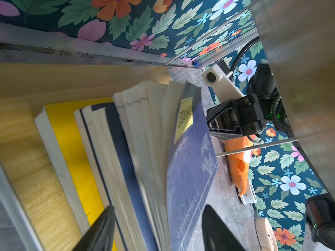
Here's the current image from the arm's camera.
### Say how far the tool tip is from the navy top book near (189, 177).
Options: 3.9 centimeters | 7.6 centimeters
7.6 centimeters

